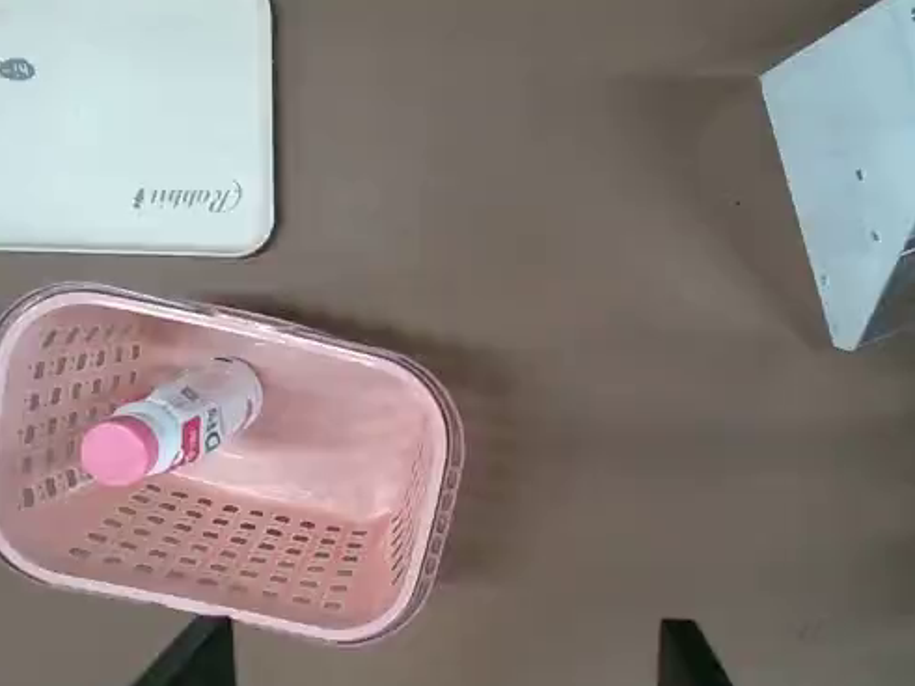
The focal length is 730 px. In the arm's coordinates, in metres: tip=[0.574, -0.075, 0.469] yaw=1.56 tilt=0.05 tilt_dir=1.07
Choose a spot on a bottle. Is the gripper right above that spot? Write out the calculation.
Bottle: at (161, 431)
Spot straight below the gripper: (463, 370)
Error right in the image ≈ -0.180 m
Error up in the image ≈ -0.013 m
Image right, in the arm's axes = (cos(yaw), sin(yaw)) = (cos(1.56), sin(1.56)) = (0.011, 1.000)
Image up, in the arm's axes = (-sin(yaw), cos(yaw)) = (-1.000, 0.011)
Move = error right · image right + error up · image up = -0.180 · (0.011, 1.000) + (-0.013) · (-1.000, 0.011) = (0.011, -0.180) m
Target = tip + move = (0.574, -0.075) + (0.011, -0.180) = (0.585, -0.255) m
Length of the move = √(0.011² + (-0.180)²) = 0.180 m
Lined up (within 0.02 m)? 0.180 ≥ 0.02, so no
